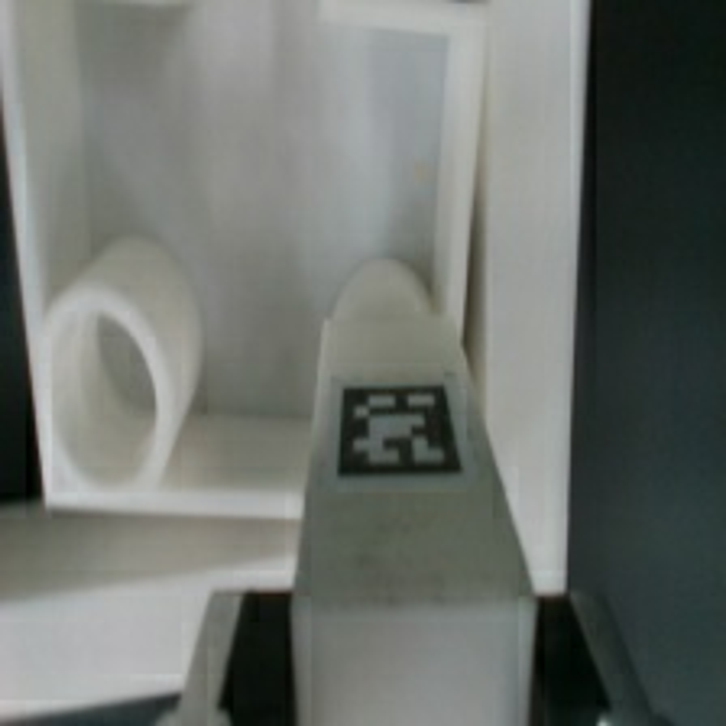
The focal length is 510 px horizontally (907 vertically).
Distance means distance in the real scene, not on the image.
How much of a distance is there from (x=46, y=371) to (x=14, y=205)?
0.03 meters

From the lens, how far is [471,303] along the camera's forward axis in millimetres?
128

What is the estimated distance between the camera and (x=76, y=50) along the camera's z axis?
130mm

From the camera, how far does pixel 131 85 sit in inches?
5.23

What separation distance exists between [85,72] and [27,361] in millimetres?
53

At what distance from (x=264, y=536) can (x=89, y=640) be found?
0.05 meters

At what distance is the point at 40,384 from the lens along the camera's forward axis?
0.411ft

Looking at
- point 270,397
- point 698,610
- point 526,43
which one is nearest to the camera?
point 526,43

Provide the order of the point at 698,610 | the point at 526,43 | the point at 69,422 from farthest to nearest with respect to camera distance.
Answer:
the point at 698,610 → the point at 69,422 → the point at 526,43

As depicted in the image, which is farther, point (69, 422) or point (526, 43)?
point (69, 422)

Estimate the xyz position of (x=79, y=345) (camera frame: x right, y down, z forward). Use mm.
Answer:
(-75, -2, 134)

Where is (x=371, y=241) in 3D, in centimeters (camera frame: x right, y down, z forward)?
(0.1, -1.8, 14.3)

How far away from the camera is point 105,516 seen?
145 millimetres

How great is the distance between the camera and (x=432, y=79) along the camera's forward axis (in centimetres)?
13.4

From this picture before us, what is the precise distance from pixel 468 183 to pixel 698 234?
7.6 centimetres

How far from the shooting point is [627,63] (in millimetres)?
136

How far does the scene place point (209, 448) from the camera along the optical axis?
0.14 metres

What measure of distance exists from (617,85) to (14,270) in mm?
168

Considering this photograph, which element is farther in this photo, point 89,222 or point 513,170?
point 89,222

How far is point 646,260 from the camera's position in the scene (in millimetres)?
148

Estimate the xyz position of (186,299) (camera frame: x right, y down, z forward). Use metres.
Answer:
(-0.049, -0.009, 0.139)

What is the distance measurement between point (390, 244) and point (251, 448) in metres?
0.05

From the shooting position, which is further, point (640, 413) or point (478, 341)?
point (640, 413)
